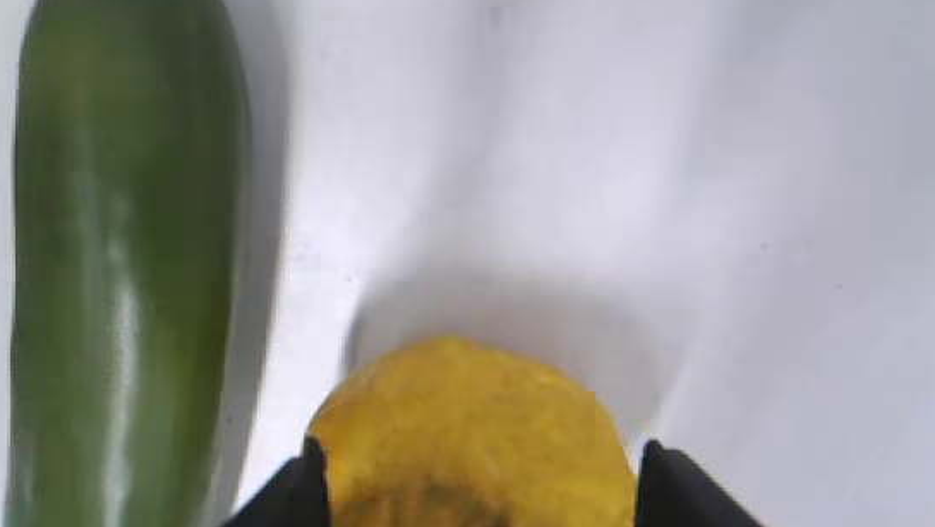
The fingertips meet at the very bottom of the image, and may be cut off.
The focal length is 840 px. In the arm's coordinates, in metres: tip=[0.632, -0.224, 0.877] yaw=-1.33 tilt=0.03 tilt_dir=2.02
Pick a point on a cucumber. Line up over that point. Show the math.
Cucumber: at (132, 110)
Where the gripper would land: (484, 395)
Offset right in the picture ≈ -0.057 m
Offset up in the picture ≈ 0.048 m
Picture right, in the arm's axes = (cos(yaw), sin(yaw)) = (cos(-1.33), sin(-1.33)) = (0.238, -0.971)
Picture up, in the arm's axes = (-sin(yaw), cos(yaw)) = (0.971, 0.238)
Move = offset right × picture right + offset up × picture up = -0.057 × (0.238, -0.971) + 0.048 × (0.971, 0.238) = (0.033, 0.067) m
New position = tip + move = (0.632, -0.224) + (0.033, 0.067) = (0.665, -0.157) m
Length of the move = √(0.033² + 0.067²) = 0.075 m
Lined up before moving (within 0.02 m)? 0.075 ≥ 0.02, so no
